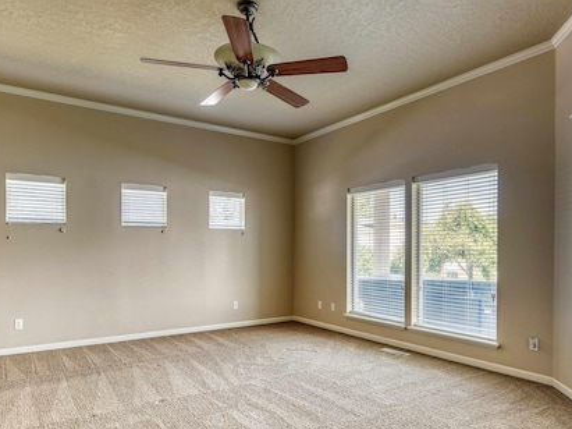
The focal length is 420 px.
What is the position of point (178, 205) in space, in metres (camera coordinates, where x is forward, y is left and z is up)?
(6.04, 1.54, 0.11)

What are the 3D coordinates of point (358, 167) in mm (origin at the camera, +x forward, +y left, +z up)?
(5840, -1018, 637)

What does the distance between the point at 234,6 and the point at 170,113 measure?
293cm

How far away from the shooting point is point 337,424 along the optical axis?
2.88 m

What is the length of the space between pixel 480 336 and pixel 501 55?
110 inches

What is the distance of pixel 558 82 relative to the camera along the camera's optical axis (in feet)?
12.1

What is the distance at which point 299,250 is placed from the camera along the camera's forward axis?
6.90 metres

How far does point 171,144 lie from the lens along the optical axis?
607 centimetres

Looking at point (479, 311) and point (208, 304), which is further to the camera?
point (208, 304)

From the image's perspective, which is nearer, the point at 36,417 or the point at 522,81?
the point at 36,417

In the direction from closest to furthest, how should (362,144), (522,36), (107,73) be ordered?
(522,36)
(107,73)
(362,144)

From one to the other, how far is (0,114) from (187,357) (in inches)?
139

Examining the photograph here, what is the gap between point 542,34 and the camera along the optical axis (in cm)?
363

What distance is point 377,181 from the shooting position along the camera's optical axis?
18.0 feet

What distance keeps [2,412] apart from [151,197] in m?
3.25

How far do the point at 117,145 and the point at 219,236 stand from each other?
6.19 ft

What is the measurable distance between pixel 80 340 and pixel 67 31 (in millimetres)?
3567

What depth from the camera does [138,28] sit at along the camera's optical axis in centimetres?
362

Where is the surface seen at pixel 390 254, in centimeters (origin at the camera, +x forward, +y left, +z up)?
(534, -136, -53)

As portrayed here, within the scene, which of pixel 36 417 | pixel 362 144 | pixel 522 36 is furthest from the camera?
pixel 362 144

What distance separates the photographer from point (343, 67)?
3.10 meters

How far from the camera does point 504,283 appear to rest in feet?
13.2

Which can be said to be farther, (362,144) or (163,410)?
(362,144)
